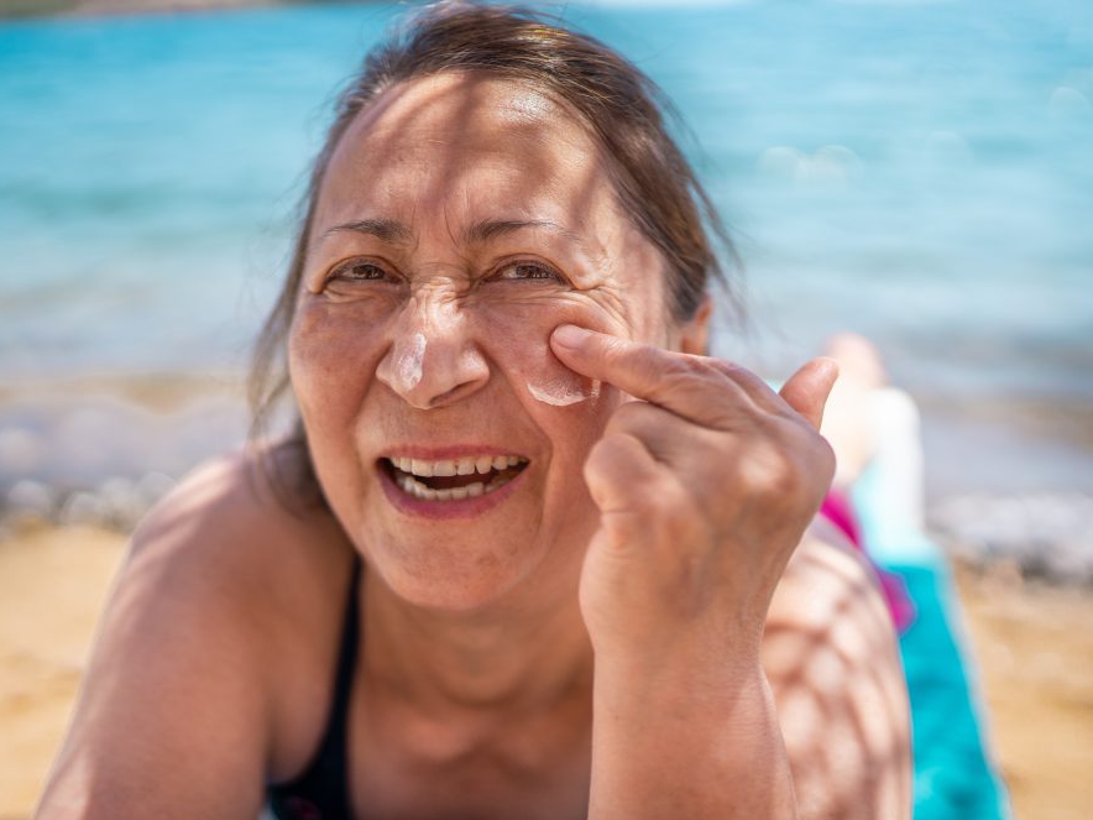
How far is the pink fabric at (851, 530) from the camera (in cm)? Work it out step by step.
Endpoints: (826, 494), (910, 624)
Real span ≈ 9.9 cm
Apparent span = √((910 − 826)² + (624 − 494)²) = 155 px
Focal length ≈ 1190 px
Depth = focal length × real span ÷ apparent span = 1190 × 9.9 ÷ 155 = 76.0 cm
